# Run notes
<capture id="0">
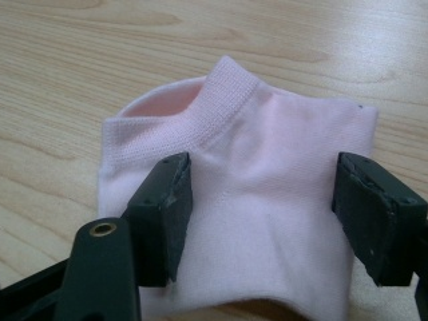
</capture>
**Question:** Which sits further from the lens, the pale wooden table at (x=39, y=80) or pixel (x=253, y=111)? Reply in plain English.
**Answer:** Probably the pale wooden table at (x=39, y=80).

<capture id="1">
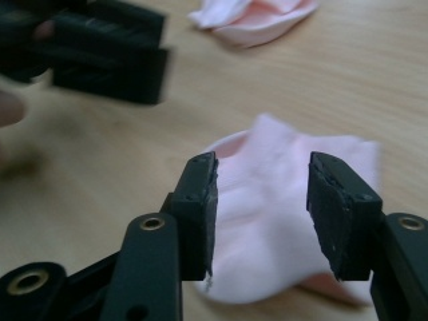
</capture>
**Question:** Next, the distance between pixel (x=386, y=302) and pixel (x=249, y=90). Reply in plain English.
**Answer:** Roughly 6.6in.

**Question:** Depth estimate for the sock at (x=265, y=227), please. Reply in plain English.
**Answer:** The camera is 5.4in from the sock at (x=265, y=227).

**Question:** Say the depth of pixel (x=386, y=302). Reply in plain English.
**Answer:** Roughly 2.4in.

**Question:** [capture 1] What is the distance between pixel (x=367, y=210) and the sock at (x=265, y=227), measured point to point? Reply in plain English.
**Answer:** Estimated: 2.9in.

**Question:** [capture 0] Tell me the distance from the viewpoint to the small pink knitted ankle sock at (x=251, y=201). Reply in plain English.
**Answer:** Approximately 3.7in.

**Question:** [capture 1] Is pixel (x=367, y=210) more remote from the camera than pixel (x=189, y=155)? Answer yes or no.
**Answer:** no

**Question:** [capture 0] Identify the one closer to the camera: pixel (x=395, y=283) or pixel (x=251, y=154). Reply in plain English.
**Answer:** The closer one is pixel (x=395, y=283).

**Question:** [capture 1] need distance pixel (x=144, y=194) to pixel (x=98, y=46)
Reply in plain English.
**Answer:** The distance is about 3.7in.

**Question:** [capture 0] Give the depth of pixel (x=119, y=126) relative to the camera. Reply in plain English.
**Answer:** The depth is 4.3in.

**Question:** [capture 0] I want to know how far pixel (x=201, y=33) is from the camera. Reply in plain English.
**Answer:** 6.2in or so.

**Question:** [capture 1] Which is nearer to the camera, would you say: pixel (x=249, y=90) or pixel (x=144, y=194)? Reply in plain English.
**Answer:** The closer one is pixel (x=144, y=194).

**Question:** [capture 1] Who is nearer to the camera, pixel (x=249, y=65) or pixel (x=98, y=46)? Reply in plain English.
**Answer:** It looks like pixel (x=98, y=46) is nearer.

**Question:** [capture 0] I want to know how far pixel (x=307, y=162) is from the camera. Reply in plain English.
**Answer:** 3.8in or so.

